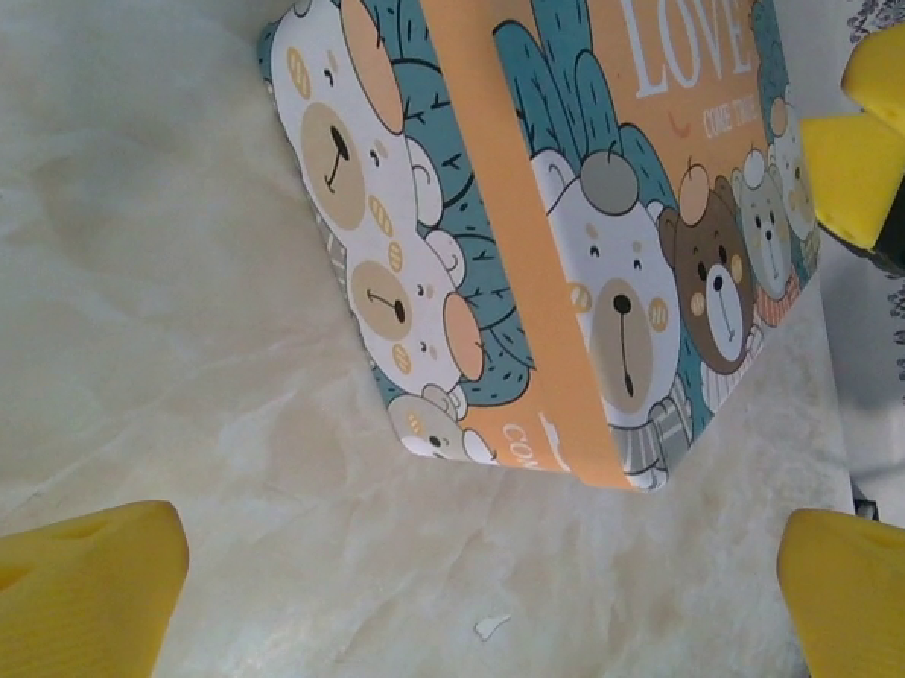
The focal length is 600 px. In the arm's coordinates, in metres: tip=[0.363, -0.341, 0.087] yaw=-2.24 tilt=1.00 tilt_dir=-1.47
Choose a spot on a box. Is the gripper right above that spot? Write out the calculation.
Box: at (578, 222)
Spot straight below the gripper: (262, 497)
Error right in the picture: about 0.019 m
Error up in the picture: about 0.055 m
Picture right, in the arm's axes = (cos(yaw), sin(yaw)) = (cos(-2.24), sin(-2.24)) = (-0.620, -0.784)
Picture up, in the arm's axes = (-sin(yaw), cos(yaw)) = (0.784, -0.620)
Move = error right * picture right + error up * picture up = 0.019 * (-0.620, -0.784) + 0.055 * (0.784, -0.620) = (0.031, -0.049) m
New position = tip + move = (0.363, -0.341) + (0.031, -0.049) = (0.394, -0.390) m
Length of the move = sqrt(0.031^2 + (-0.049)^2) = 0.058 m
Lined up (within 0.02 m)? 0.058 >= 0.02, so no
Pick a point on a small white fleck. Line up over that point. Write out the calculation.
Small white fleck: at (490, 627)
Spot straight below the gripper: (262, 497)
Error right in the picture: about 0.080 m
Error up in the picture: about -0.046 m
Picture right, in the arm's axes = (cos(yaw), sin(yaw)) = (cos(-2.24), sin(-2.24)) = (-0.620, -0.784)
Picture up, in the arm's axes = (-sin(yaw), cos(yaw)) = (0.784, -0.620)
Move = error right * picture right + error up * picture up = 0.080 * (-0.620, -0.784) + (-0.046) * (0.784, -0.620) = (-0.086, -0.034) m
New position = tip + move = (0.363, -0.341) + (-0.086, -0.034) = (0.277, -0.375) m
Length of the move = sqrt((-0.086)^2 + (-0.034)^2) = 0.092 m
Lined up already (within 0.02 m)? 0.092 >= 0.02, so no
